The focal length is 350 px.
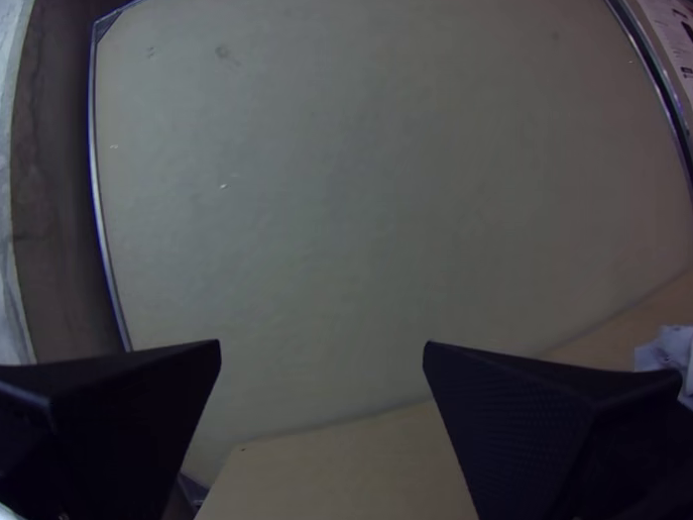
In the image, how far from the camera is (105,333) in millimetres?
540

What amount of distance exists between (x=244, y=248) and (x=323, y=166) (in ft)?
0.654

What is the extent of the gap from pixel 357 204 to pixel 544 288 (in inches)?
15.74

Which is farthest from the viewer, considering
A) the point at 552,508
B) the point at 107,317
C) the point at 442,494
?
the point at 107,317

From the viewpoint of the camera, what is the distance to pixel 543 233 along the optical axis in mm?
607

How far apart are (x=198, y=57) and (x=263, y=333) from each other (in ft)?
1.882

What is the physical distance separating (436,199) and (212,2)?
65.8 cm

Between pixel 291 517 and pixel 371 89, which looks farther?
pixel 371 89

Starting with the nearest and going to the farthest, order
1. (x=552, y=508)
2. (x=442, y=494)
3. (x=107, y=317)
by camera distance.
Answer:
(x=552, y=508)
(x=442, y=494)
(x=107, y=317)

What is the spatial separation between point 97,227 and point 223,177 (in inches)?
11.41

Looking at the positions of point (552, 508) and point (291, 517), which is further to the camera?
point (291, 517)

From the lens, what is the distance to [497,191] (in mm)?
606

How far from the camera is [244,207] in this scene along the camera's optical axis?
58.8 centimetres

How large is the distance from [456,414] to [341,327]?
51.7 cm

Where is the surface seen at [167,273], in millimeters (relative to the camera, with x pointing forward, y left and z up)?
(582, 327, -24)

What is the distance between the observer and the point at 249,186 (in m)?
0.588

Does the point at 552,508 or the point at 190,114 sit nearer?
the point at 552,508

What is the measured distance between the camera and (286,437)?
1.759 ft

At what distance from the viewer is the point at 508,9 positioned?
60.9 centimetres

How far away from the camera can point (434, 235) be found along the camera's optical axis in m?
0.602

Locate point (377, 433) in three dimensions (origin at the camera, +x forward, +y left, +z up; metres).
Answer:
(0.482, -0.051, -0.263)

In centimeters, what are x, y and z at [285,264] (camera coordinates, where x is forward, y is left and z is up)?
(59.2, 10.3, -0.7)

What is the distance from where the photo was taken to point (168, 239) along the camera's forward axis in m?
0.582
